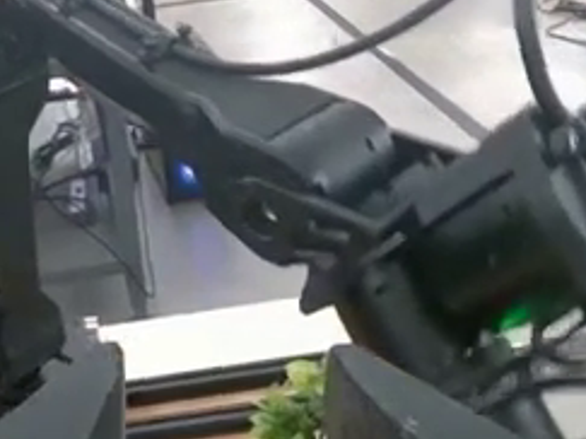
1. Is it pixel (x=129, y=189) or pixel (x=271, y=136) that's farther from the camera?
pixel (x=129, y=189)
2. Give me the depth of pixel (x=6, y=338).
23.5 inches
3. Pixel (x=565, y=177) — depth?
11.6 inches
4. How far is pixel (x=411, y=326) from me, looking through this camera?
13.3 inches
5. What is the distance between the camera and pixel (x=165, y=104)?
15.3 inches
